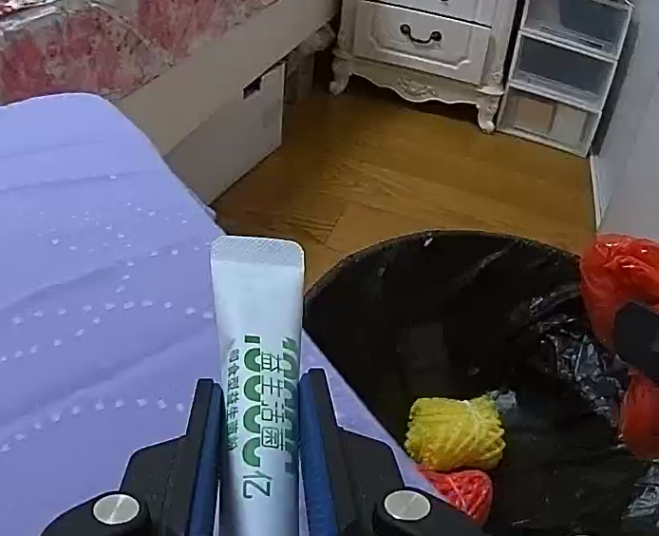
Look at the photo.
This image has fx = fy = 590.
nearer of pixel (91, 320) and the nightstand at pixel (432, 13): Pixel (91, 320)
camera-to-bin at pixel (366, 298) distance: 364 millimeters
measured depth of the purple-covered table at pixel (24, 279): 215 millimeters
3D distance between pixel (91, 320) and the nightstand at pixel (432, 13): 1590 millimeters
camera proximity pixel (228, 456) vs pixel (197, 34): Pixel (228, 456)
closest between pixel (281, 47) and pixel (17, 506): Pixel (17, 506)
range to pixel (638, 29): 1377 millimeters
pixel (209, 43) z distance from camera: 1022 millimeters
